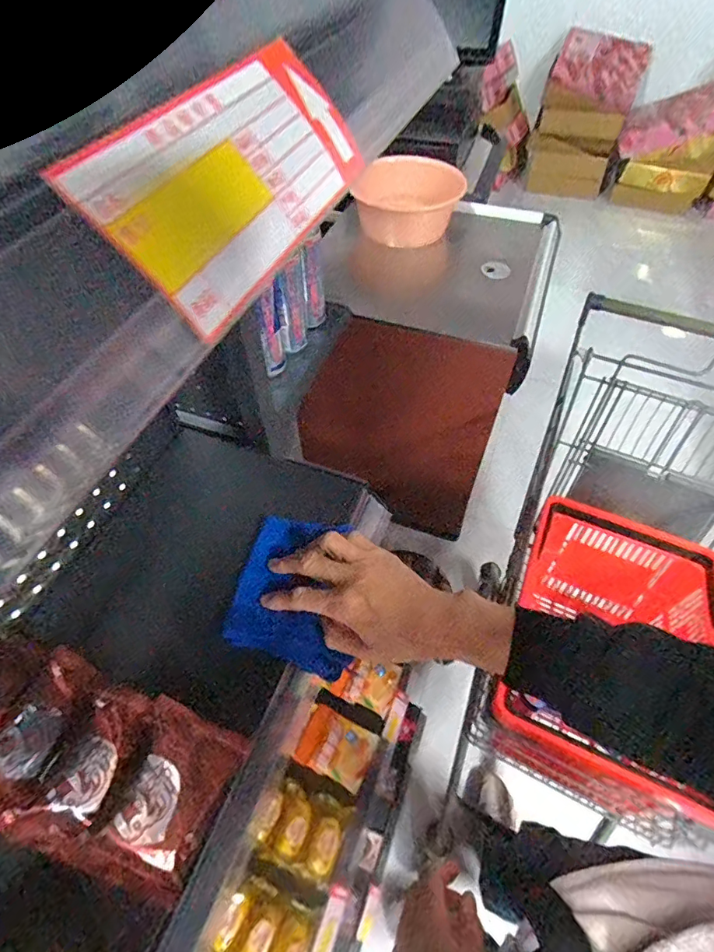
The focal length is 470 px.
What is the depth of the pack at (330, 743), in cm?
84.2
